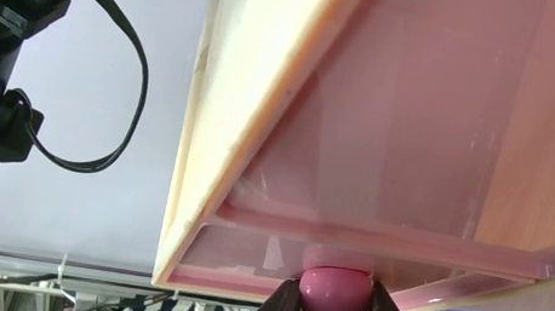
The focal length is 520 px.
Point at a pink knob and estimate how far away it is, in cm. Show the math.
Location: (336, 289)
Opposite edges: (302, 298), (370, 298)
Span in pixels = 370 - 302 = 68 px
True span ≈ 1.6 cm
Depth = focal length · true span / span in pixels = 520 · 1.6 / 68 = 12.2 cm
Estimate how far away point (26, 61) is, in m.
0.53
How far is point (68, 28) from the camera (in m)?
0.52
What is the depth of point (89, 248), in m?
0.73
